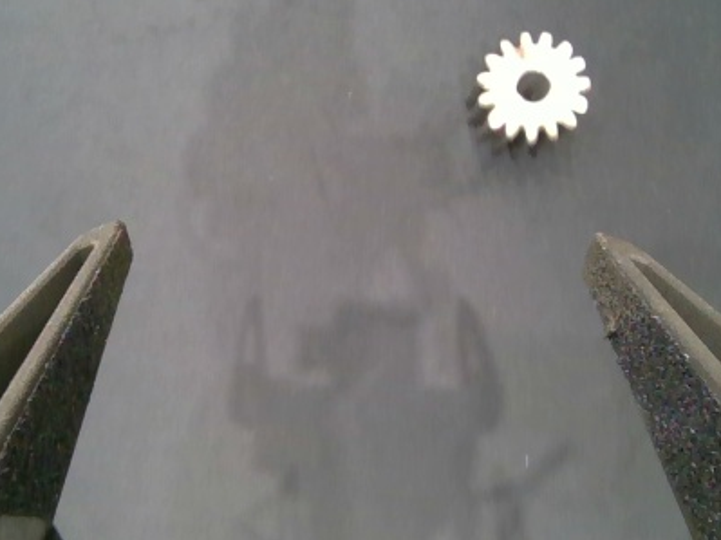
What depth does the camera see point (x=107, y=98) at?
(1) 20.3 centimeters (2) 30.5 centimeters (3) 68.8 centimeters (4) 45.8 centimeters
(2)
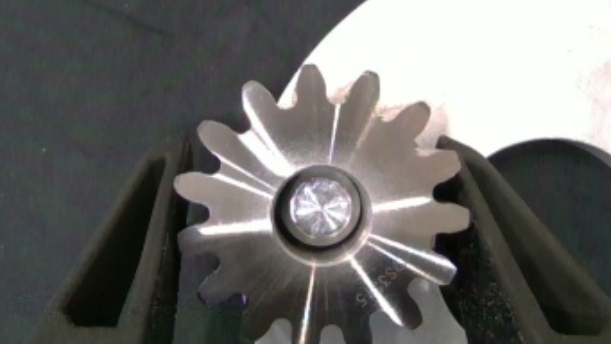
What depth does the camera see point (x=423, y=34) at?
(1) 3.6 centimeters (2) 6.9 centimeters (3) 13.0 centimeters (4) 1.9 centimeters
(3)
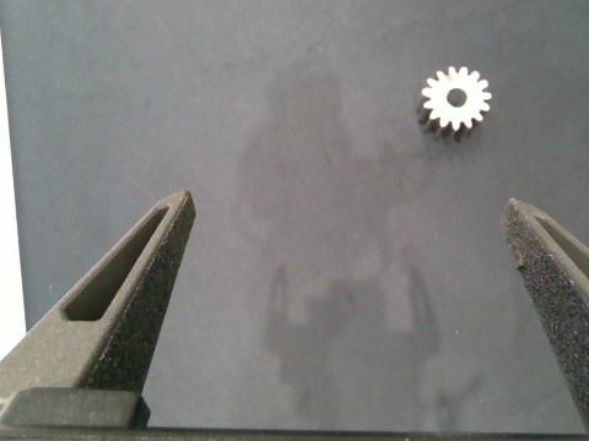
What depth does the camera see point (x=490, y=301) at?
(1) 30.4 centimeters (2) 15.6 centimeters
(1)
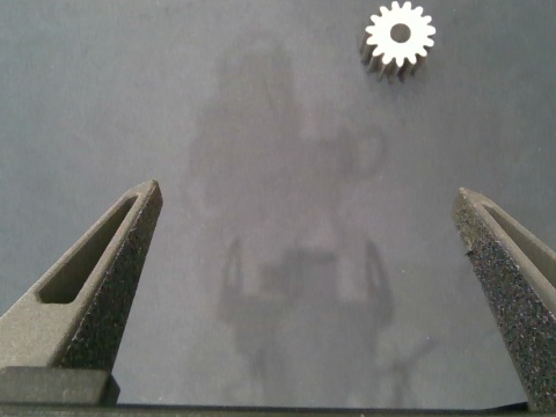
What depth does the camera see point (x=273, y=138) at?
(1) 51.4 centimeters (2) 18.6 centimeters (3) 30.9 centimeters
(3)
